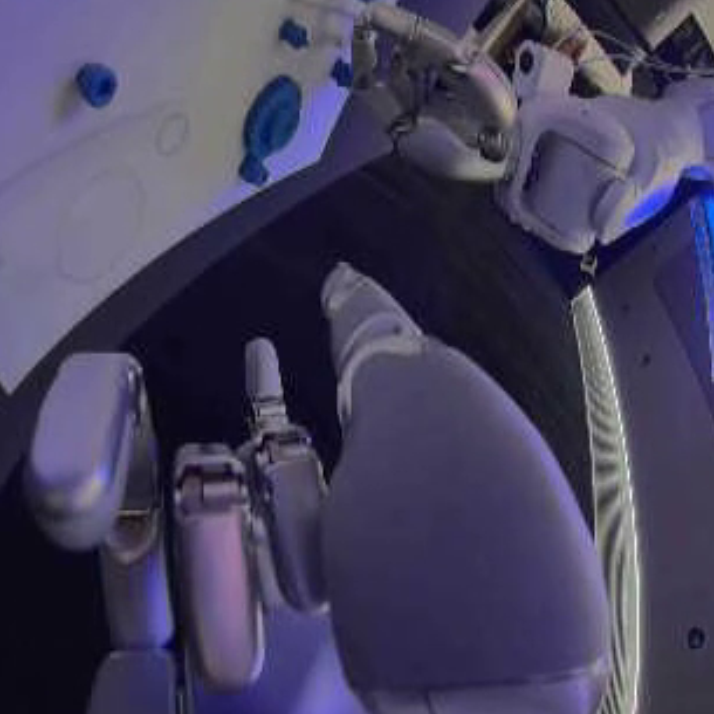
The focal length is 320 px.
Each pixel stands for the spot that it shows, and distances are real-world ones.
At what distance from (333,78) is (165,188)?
192 mm

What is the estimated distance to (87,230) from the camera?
0.14 m

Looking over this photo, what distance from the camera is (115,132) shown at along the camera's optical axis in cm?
12.0

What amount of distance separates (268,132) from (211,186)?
57mm

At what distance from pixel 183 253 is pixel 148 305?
0.165 feet

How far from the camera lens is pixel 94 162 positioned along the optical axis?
0.12 m

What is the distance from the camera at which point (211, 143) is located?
0.20 meters

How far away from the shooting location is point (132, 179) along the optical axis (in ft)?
0.49

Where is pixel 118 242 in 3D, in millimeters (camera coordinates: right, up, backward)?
(-153, 65, -167)

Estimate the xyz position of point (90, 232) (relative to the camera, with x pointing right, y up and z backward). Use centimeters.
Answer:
(-15.2, 6.3, -14.0)

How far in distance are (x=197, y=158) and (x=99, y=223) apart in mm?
80

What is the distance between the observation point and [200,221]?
0.25 metres

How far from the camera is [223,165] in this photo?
0.747ft

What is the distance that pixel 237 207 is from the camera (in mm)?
304

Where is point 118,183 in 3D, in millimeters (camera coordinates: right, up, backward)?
(-133, 84, -142)

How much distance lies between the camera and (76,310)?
6.21 inches

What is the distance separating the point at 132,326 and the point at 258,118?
181 millimetres

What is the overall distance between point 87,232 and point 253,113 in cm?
13.8

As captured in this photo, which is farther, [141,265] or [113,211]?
[141,265]
